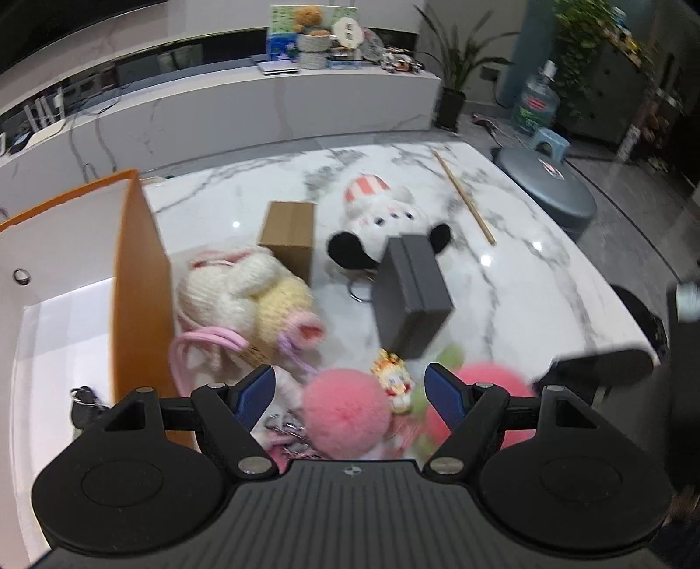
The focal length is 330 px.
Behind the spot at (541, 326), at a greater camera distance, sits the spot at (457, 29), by 910 mm.
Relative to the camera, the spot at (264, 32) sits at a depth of 1072 mm.
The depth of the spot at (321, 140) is 1317 mm.
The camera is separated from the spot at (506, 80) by 1651 mm.
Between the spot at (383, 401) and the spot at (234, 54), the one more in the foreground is the spot at (383, 401).
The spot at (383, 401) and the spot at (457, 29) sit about 1839 mm from each other.
